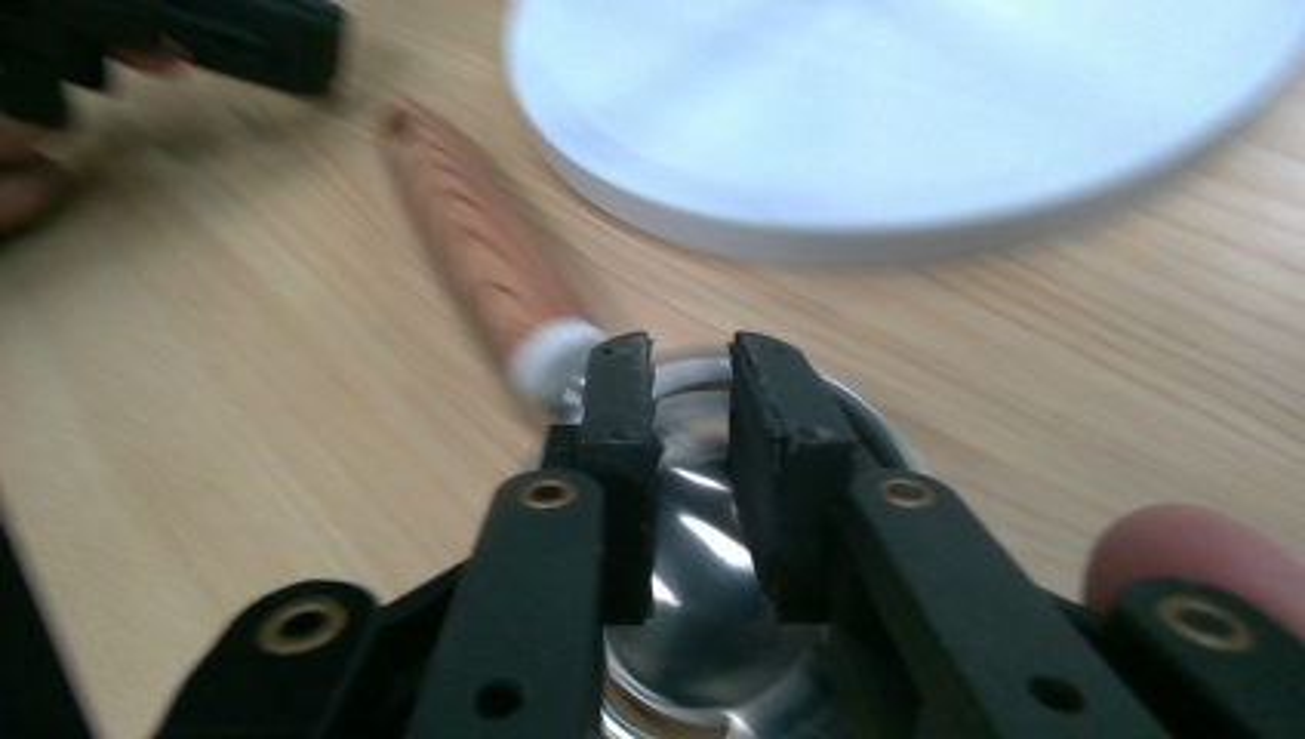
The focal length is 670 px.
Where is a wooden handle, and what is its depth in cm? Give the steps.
Pixel: (481, 241)
Edges: (429, 251), (509, 200)
Apparent size = √((509 - 429)² + (251 - 200)²) = 95 px
Actual size ≈ 2.3 cm
Distance = focal length × actual size / apparent size = 670 × 2.3 / 95 = 16.2 cm
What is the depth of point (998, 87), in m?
0.152
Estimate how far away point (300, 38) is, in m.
0.196
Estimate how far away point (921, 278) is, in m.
0.141
